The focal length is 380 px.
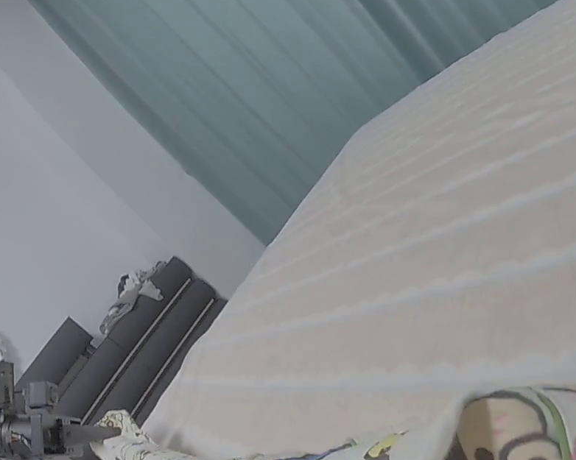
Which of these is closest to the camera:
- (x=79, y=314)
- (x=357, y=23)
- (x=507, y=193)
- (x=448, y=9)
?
(x=507, y=193)

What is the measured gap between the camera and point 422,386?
0.674ft

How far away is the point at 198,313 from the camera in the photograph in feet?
7.108

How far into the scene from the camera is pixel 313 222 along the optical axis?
758mm

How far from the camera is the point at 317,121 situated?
70.87 inches

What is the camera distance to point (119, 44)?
6.809 ft

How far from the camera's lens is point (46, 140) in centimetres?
217.6

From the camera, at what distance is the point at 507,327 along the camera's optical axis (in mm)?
184

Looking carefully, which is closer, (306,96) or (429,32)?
(429,32)

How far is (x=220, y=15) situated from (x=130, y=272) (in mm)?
1493

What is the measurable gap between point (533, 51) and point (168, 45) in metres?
1.847

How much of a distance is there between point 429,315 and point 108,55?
8.284 ft

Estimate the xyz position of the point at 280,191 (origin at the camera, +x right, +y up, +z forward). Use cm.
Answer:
(-4.8, 22.1, 225.0)

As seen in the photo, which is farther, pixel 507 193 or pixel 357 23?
pixel 357 23

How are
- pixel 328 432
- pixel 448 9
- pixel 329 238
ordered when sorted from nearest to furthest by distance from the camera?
pixel 328 432 < pixel 329 238 < pixel 448 9

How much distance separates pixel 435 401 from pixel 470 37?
54.22 inches

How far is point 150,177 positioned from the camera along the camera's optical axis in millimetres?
2376

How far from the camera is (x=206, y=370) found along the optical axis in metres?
0.587

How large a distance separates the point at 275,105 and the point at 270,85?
0.348ft

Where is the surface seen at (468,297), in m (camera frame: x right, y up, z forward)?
(0.118, -0.044, 0.230)

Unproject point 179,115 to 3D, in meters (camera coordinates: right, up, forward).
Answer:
(-0.643, 0.657, 2.227)

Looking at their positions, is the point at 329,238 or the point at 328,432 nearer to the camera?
the point at 328,432

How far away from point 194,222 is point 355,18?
1.548 metres
